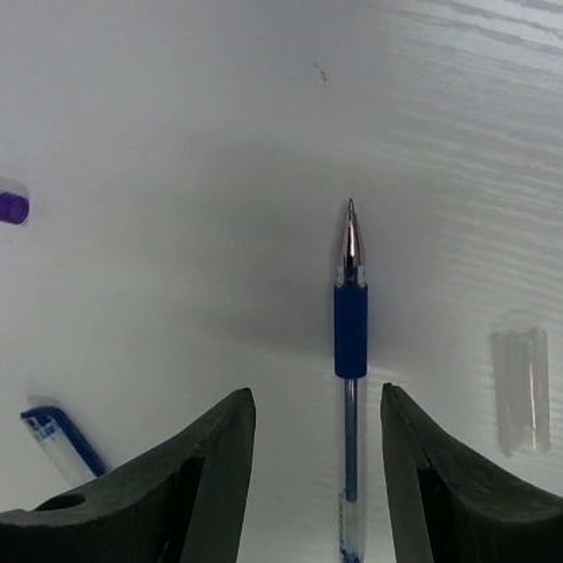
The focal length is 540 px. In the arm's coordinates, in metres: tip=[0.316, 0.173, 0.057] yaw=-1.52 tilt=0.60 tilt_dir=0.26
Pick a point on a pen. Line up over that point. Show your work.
Pen: pixel (349, 291)
Where the gripper would land: (331, 365)
Offset right in the image ≈ 0.007 m
Offset up in the image ≈ 0.025 m
Image right, in the arm's axes = (cos(yaw), sin(yaw)) = (cos(-1.52), sin(-1.52)) = (0.051, -0.999)
Image up, in the arm's axes = (-sin(yaw), cos(yaw)) = (0.999, 0.051)
Move = offset right × image right + offset up × image up = 0.007 × (0.051, -0.999) + 0.025 × (0.999, 0.051) = (0.025, -0.006) m
New position = tip + move = (0.316, 0.173) + (0.025, -0.006) = (0.341, 0.167) m
Length of the move = √(0.025² + (-0.006)²) = 0.026 m
Lined up already (within 0.02 m)? 0.026 ≥ 0.02, so no
